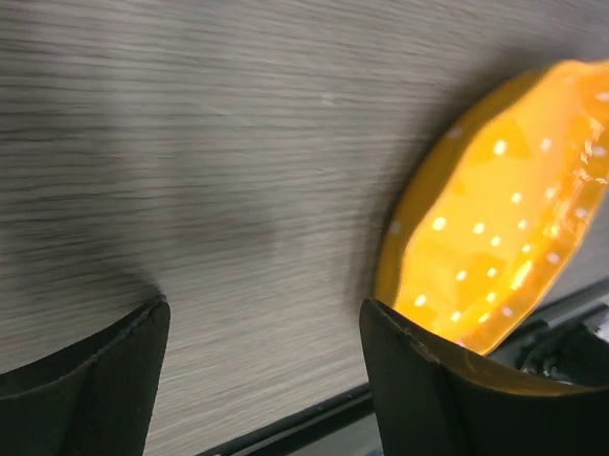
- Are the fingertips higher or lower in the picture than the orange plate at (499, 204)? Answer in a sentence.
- The fingertips are lower in the picture.
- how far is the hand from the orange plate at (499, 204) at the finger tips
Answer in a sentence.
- The Euclidean distance from the gripper fingertips to the orange plate at (499, 204) is 0.160 m.
